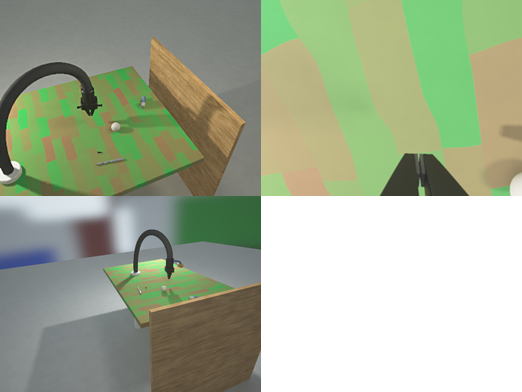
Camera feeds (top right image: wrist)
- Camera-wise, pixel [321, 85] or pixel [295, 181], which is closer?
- Pixel [321, 85].
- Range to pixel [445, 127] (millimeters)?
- Around 150 millimetres.
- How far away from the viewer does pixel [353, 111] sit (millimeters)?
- Around 151 millimetres.
